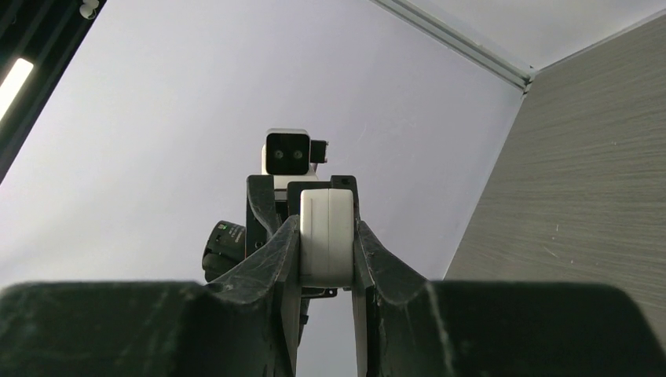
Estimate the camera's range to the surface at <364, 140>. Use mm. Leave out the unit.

805

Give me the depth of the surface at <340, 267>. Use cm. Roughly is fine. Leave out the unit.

12

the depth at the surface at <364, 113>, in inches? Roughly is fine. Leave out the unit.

32

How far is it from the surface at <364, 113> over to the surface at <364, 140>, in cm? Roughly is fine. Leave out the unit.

6

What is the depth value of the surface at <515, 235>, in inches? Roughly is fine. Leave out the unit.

24

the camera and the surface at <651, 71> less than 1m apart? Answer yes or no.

Yes

